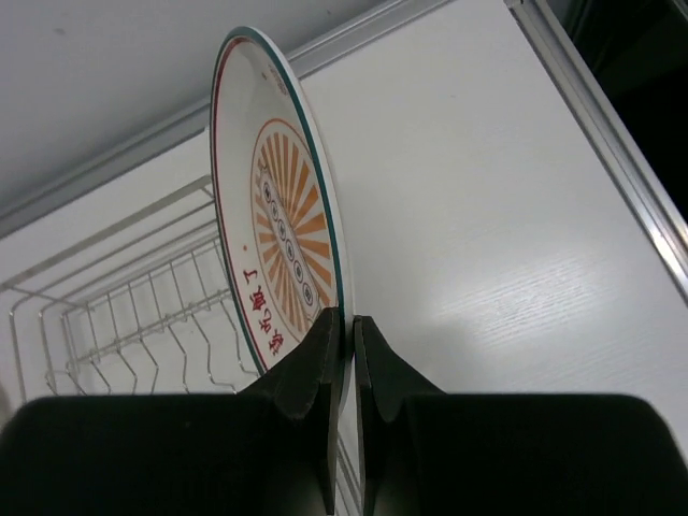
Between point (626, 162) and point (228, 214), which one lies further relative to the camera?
point (626, 162)

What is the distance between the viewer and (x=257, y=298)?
24.3 cm

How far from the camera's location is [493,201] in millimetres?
439

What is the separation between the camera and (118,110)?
538 mm

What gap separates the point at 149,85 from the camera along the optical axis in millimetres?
521

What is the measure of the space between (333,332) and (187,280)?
425mm

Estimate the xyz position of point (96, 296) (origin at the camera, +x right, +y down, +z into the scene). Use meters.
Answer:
(-0.322, 0.042, 0.528)

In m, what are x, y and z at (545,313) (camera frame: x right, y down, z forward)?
(0.188, 0.049, 0.409)

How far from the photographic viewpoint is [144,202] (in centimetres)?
53.9

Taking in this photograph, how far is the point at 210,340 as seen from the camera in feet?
1.583

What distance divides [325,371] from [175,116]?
1.869 ft

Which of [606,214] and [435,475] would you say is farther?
[606,214]

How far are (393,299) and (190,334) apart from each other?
0.240 metres

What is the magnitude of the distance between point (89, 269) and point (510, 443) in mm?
615

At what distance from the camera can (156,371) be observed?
489mm

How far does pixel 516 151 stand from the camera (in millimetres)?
444

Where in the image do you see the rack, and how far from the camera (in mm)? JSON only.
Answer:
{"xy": [129, 312], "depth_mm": 514}

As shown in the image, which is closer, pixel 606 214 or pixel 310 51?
pixel 606 214
